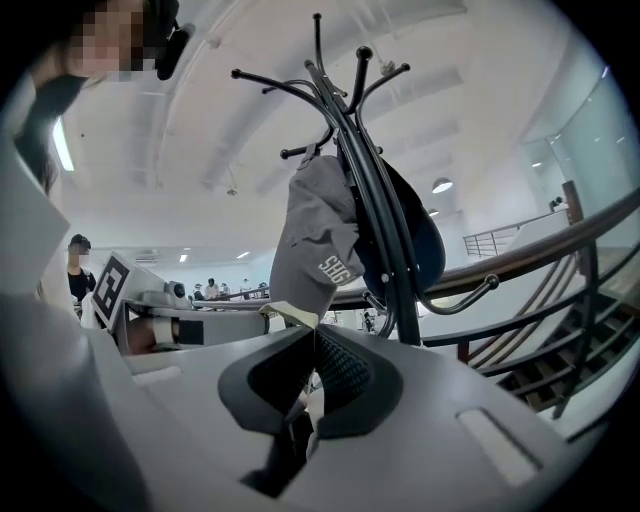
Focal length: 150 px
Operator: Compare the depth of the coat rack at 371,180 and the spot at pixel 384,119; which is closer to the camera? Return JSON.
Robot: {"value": "coat rack at 371,180"}
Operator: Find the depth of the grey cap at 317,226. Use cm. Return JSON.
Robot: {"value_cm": 17.1}
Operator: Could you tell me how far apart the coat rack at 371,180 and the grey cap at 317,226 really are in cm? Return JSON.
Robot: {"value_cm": 10.8}
